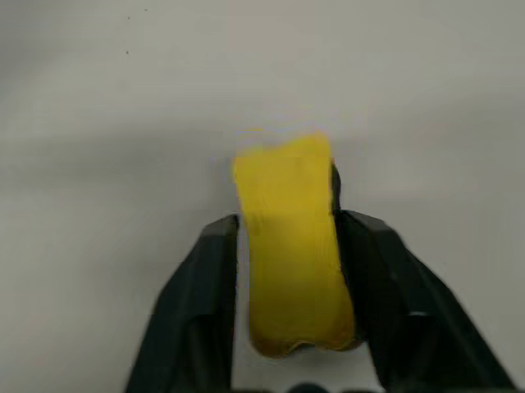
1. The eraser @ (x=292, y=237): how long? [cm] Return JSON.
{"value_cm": 6}
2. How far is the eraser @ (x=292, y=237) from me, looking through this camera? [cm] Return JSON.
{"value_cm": 9}
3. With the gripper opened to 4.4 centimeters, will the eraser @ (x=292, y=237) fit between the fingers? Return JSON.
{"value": true}
